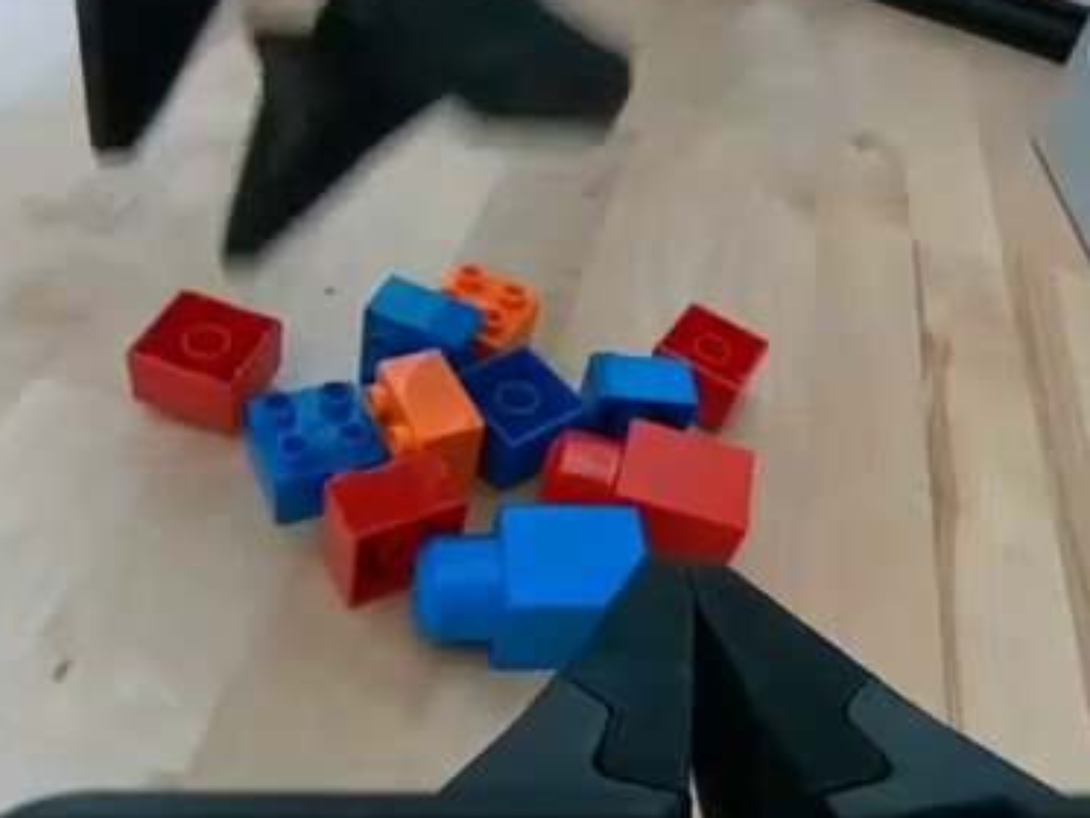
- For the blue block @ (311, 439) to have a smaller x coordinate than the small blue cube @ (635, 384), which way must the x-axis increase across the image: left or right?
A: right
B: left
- A
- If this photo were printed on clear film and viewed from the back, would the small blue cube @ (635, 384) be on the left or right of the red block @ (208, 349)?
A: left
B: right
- A
